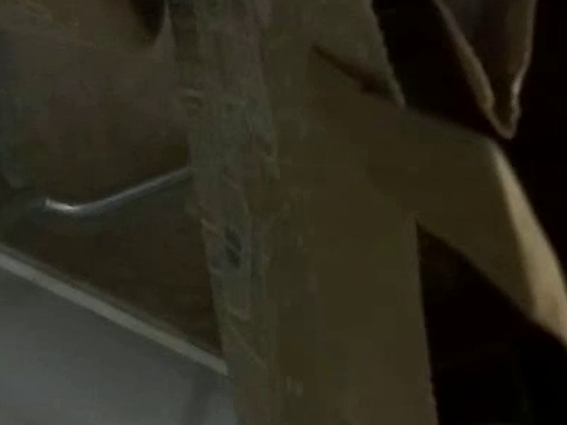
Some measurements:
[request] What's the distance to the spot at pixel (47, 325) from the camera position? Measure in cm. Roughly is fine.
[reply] About 139 centimeters from the camera.
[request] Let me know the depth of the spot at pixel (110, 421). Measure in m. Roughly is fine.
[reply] It's 1.17 meters away.
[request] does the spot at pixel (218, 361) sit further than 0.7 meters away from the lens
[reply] yes
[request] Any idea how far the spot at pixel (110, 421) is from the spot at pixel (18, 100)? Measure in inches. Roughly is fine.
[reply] Close to 24 inches.
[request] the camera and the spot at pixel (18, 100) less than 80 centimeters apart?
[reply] no
